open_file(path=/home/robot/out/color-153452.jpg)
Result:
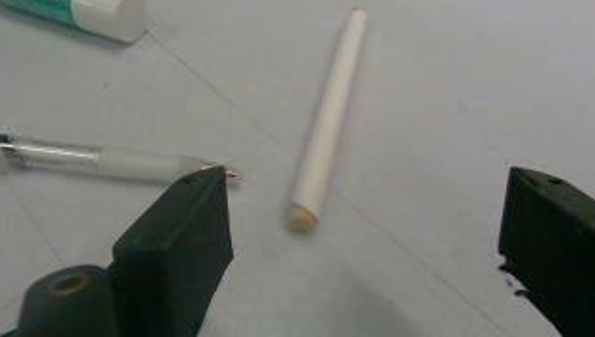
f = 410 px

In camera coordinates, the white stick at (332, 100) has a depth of 191 mm.
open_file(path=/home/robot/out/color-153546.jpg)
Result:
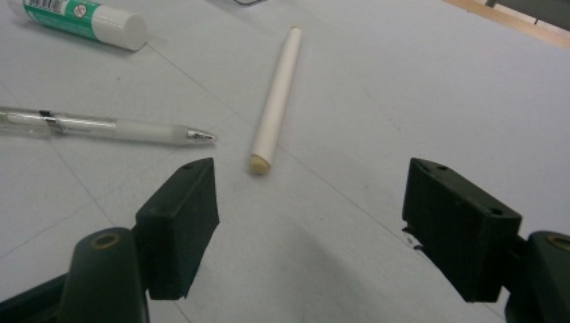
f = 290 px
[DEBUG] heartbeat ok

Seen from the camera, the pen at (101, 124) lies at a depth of 160 mm.
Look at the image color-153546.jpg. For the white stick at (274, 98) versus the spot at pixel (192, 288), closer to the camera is the spot at pixel (192, 288).
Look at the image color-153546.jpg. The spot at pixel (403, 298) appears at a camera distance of 132 mm.
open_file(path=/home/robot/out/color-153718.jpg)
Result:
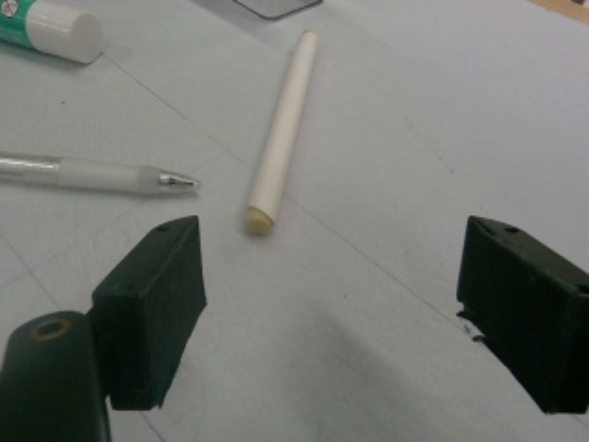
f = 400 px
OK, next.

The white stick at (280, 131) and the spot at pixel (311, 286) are 77 mm apart.
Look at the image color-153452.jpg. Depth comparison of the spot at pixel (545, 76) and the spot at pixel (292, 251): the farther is the spot at pixel (545, 76).
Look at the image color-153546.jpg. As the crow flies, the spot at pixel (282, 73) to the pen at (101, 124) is 118 mm.
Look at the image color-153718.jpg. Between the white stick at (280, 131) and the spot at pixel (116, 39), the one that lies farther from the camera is the spot at pixel (116, 39).
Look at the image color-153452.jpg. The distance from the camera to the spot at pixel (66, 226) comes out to 156 mm.
